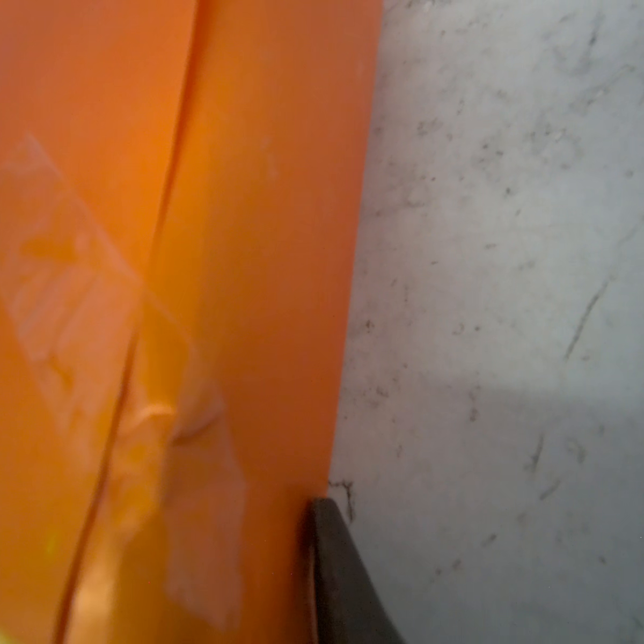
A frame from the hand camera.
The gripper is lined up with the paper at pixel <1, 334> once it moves 5.8 cm left and 5.2 cm up.
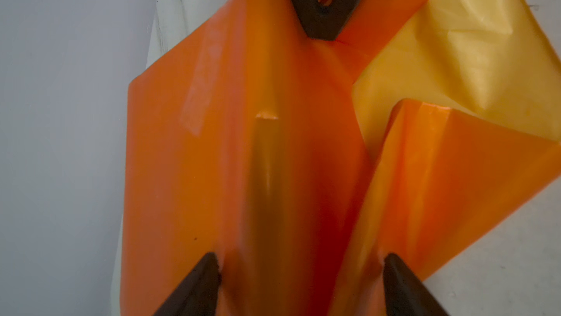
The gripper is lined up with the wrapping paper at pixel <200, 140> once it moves 4.6 cm left and 2.9 cm up.
